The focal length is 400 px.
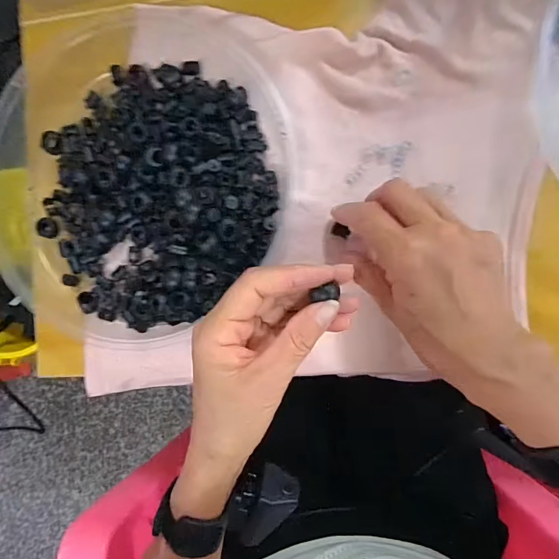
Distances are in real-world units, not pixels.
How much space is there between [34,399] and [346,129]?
2.973ft

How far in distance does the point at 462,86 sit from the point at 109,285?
0.986 ft

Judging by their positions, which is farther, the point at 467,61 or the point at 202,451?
the point at 467,61

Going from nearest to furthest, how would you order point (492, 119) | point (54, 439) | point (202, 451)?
1. point (202, 451)
2. point (492, 119)
3. point (54, 439)

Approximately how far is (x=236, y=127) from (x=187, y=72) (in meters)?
0.058

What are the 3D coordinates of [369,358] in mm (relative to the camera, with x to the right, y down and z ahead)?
(69, 62, 309)

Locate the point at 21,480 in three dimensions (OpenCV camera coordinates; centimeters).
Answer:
(-58.4, 45.5, 83.9)

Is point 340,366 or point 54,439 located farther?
point 54,439

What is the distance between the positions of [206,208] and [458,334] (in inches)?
7.49

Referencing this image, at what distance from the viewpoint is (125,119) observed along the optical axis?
33.5 centimetres

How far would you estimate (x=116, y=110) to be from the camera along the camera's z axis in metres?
0.337

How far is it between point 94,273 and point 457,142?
29.2 centimetres

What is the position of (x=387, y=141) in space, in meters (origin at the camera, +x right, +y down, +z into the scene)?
(0.078, -0.098, 0.314)

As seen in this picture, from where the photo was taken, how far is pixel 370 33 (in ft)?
1.047

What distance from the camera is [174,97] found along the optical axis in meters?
0.329

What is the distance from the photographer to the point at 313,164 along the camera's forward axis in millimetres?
318

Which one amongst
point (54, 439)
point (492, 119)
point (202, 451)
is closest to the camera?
point (202, 451)

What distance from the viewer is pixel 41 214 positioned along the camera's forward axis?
33.3 cm

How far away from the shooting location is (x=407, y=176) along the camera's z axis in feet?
1.017

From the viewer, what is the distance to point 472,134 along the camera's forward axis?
1.006 ft

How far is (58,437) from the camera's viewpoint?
0.846m

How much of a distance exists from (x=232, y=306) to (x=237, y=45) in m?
0.217

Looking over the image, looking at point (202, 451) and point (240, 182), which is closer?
point (202, 451)
